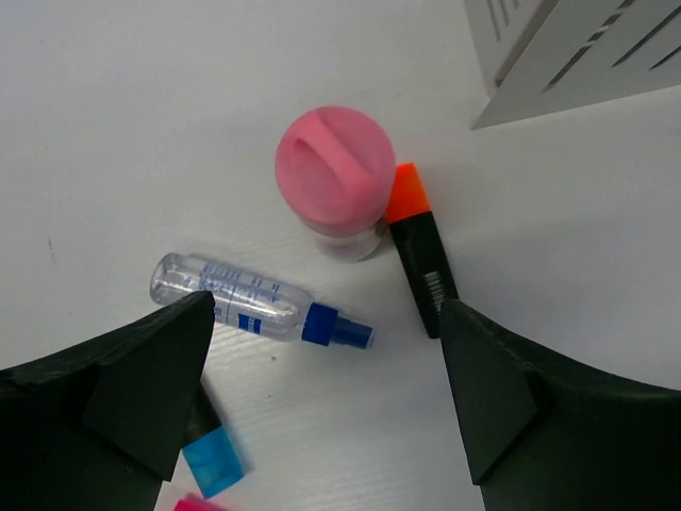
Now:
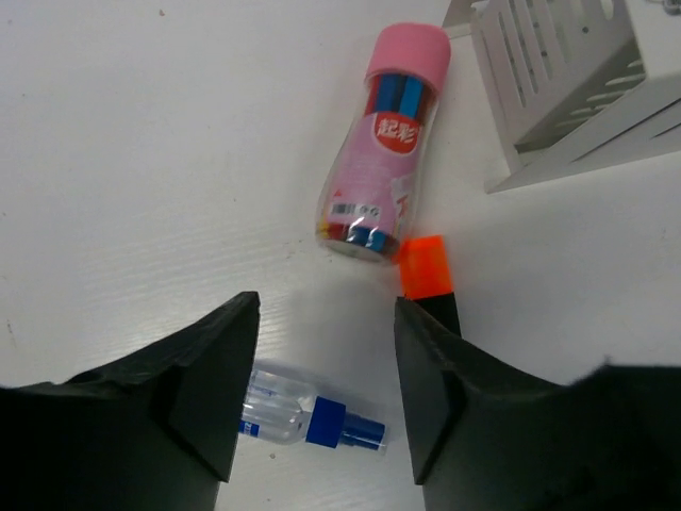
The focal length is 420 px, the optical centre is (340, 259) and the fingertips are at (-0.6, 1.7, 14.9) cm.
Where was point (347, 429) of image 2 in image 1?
[338, 330]
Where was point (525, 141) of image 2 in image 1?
[502, 75]
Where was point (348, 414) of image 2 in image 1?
[339, 318]
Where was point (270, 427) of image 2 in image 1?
[271, 325]
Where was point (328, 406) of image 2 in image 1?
[321, 311]
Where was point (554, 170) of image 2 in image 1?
[529, 103]
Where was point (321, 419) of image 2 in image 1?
[315, 322]
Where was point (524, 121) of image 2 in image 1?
[499, 55]
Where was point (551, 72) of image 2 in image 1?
[517, 1]
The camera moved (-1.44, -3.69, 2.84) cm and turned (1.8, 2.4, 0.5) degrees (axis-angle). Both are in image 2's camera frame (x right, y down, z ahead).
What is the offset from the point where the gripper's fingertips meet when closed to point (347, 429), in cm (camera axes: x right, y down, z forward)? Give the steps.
Same point in image 1: (338, 330)
Lens distortion: small
Without the rotation = (338, 330) rotated by (-1.8, -2.4, -0.5) degrees = (321, 344)
Disparity in y = 344 − 429 = -85 px
Pixels from centre = 344 − 259 = 85 px
Depth = (focal length × move down − pixels from centre × move ahead) / disparity = (420 × (-3.69) − 85 × 2.84) / (-85) = (-1549.8 − 241.4) / (-85) = -1791.2 / (-85) = 21.1 cm
Right of the camera = (x − centre x) × depth / focal length = (347 − 340) × 21.1 / 420 = 0.4 cm
Down from the camera = (y − centre y) × depth / focal length = (429 − 259) × 21.1 / 420 = 8.5 cm
From the fingertips = (right, down, depth) − fingertips = (0.4, 8.5, 21.1) − (-0.6, 1.7, 14.9) = (1.0, 6.8, 6.2) cm
Is that point where the fingertips would close? no
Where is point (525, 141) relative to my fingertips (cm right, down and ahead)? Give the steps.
Same point in image 1: (502, 75)
Lens distortion: small
Without the rotation = (502, 75) rotated by (-1.8, -2.4, -0.5) degrees = (479, 92)
Disparity in y = 92 − 141 = -49 px
Pixels from centre = 92 − 259 = -167 px
Depth = (focal length × move down − pixels from centre × move ahead) / disparity = (420 × (-3.69) − (-167) × 2.84) / (-49) = (-1549.8 − (-474.28)) / (-49) = -1075.52 / (-49) = 21.9 cm
Right of the camera ≈ 9.8 cm
Down from the camera ≈ -6.3 cm
From the fingertips = (right, down, depth) − fingertips = (9.8, -6.3, 21.9) − (-0.6, 1.7, 14.9) = (10.4, -8.0, 7.0) cm
Is that point where the fingertips would close? no
